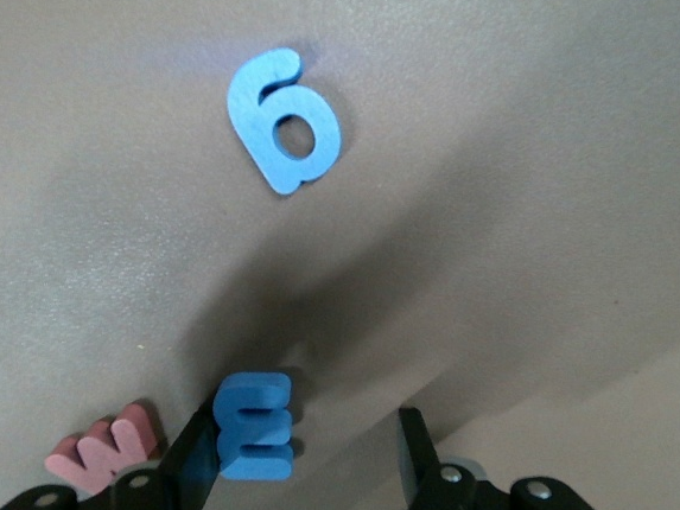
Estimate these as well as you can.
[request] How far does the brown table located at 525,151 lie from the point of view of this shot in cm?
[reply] Roughly 12.5 centimeters.
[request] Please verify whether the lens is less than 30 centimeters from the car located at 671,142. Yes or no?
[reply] I can't see the car here.
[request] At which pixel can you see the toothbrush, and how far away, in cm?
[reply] I can't spot any toothbrush.
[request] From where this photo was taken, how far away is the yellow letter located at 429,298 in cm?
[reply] I don't see the yellow letter anywhere in the frame.
